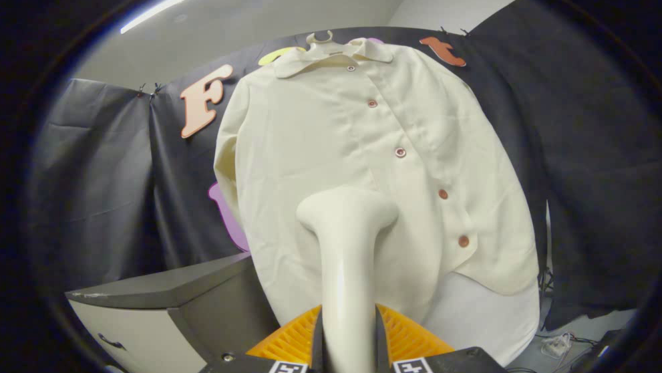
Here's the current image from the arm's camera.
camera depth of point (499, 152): 27.4cm
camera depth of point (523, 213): 23.2cm
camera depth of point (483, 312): 19.1cm
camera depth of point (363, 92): 30.8cm
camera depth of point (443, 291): 21.6cm
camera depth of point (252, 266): 24.6cm
